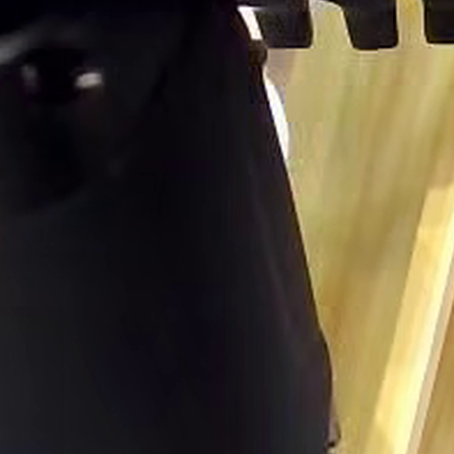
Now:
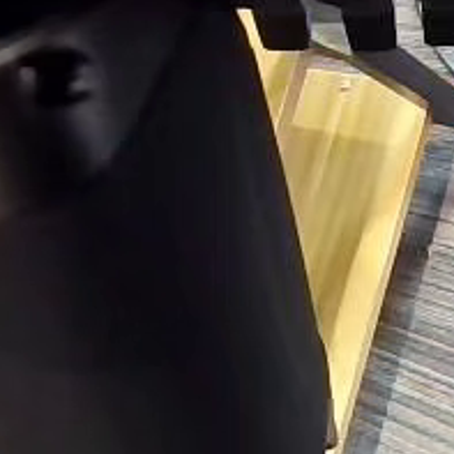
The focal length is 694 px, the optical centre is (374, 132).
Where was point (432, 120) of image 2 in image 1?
out of view
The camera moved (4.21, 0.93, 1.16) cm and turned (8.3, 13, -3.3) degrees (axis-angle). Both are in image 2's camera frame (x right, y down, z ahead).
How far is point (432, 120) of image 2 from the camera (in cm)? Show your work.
Same point in image 1: out of view, so can't triangulate
Depth by eye: about 61.4 cm
